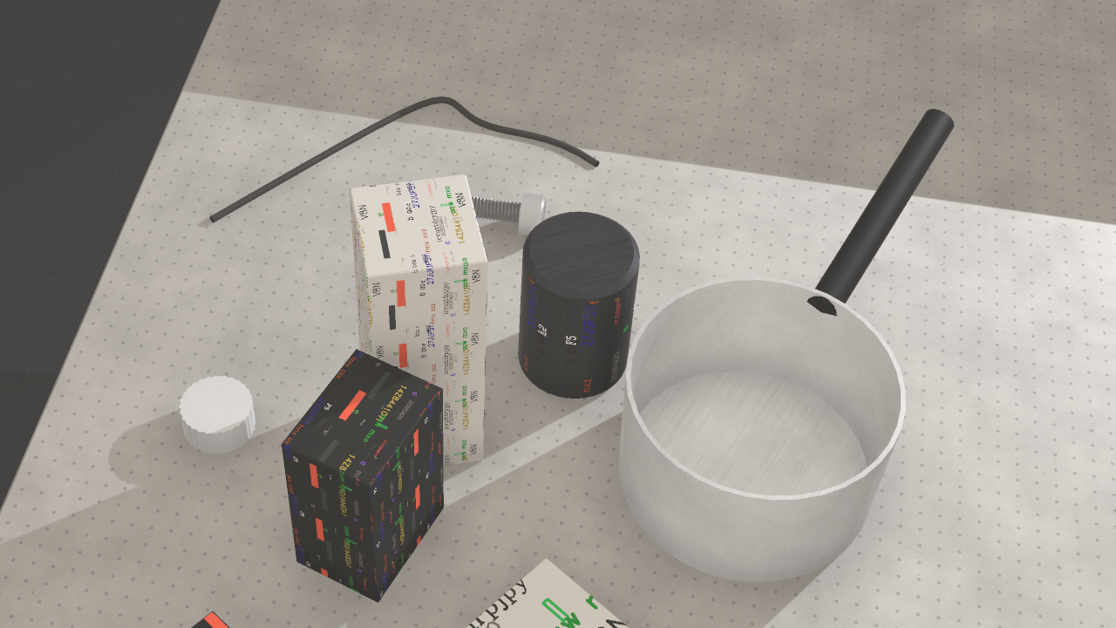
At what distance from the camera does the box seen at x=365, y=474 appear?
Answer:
About 96.1 cm
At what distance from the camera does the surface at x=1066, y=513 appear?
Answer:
About 111.8 cm
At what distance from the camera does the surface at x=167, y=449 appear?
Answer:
About 111.7 cm
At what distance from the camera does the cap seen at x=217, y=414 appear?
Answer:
About 110.9 cm
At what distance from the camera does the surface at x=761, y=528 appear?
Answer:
About 102.4 cm
